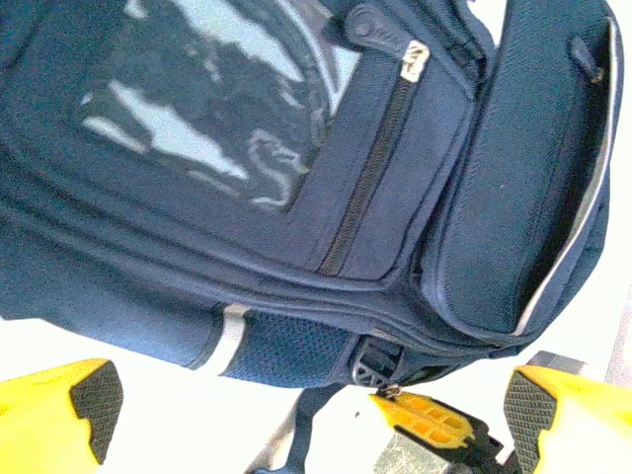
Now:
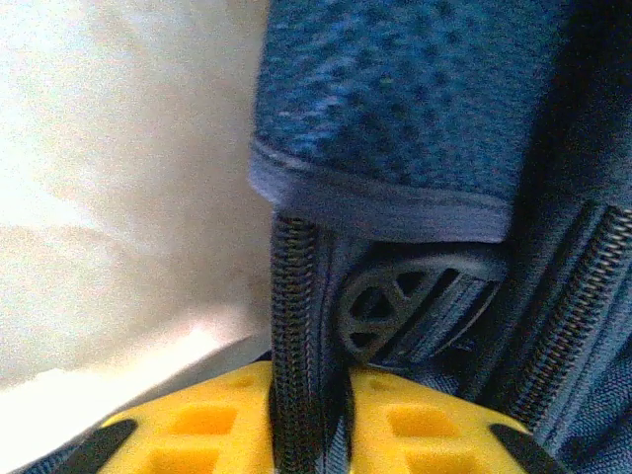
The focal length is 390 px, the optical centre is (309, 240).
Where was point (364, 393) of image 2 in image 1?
moved
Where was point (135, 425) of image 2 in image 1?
on the gripper
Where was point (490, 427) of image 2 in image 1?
on the gripper
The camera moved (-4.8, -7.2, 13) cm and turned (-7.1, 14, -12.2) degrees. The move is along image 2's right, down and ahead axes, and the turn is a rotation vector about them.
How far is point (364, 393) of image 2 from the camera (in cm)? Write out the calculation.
In image 1: it moved, so can't triangulate
Depth: about 7.4 cm
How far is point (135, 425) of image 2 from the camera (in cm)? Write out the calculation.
In image 1: it moves with the camera, so can't triangulate
Depth: about 6.3 cm
